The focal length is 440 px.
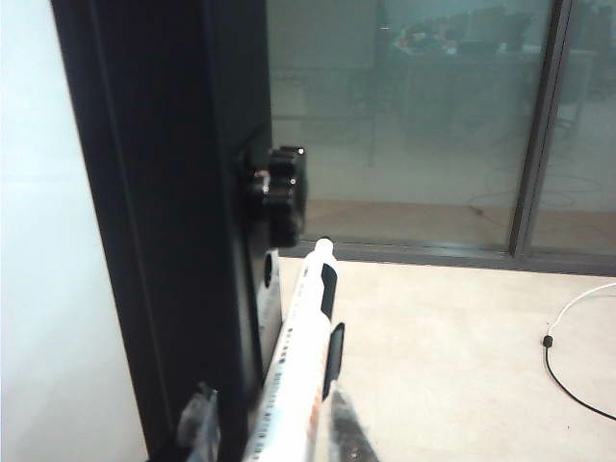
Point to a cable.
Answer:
[548, 342]

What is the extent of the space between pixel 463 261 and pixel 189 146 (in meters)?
1.939

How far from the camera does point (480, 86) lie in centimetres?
160.8

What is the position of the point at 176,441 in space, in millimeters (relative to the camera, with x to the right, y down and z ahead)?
(-25, 39, 80)

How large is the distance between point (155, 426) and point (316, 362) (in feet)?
0.153

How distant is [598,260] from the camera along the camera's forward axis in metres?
1.871

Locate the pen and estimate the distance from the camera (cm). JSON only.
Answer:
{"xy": [300, 338], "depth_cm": 11.8}

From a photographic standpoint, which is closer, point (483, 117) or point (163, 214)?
point (163, 214)

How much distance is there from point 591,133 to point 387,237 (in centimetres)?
86.8

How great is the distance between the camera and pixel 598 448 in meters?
1.117

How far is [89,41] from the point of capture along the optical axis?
7.5 centimetres

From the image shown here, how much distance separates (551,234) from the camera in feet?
6.088

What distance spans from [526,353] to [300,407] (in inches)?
61.82

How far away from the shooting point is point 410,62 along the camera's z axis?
158.7 cm

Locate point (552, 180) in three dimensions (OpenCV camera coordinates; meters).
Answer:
(0.960, -0.197, 1.764)

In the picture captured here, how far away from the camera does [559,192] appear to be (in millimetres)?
1783

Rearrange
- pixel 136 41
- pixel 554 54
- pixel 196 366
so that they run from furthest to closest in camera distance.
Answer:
pixel 554 54 → pixel 196 366 → pixel 136 41

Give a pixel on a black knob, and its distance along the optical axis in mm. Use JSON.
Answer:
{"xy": [277, 192], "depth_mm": 88}

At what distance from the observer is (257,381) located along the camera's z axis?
0.107m

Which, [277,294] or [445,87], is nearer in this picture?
[277,294]
